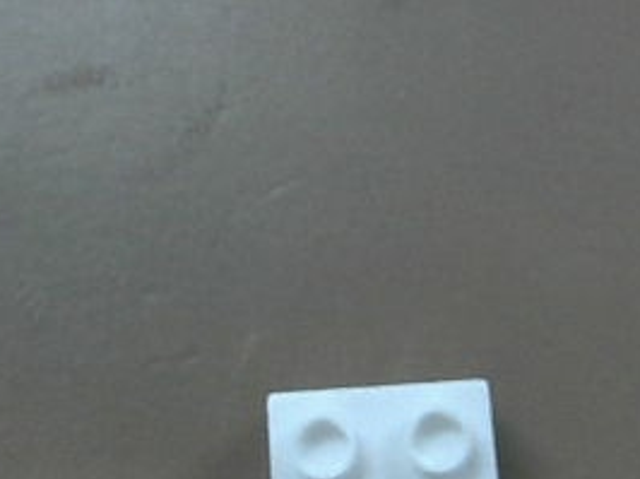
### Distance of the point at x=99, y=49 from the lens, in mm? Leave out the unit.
193

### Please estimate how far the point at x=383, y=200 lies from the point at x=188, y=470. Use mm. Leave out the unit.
54

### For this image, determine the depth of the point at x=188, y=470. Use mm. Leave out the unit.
178

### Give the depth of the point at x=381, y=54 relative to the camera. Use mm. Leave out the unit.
189

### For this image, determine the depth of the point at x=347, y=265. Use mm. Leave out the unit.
183

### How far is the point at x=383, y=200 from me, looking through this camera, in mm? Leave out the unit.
184

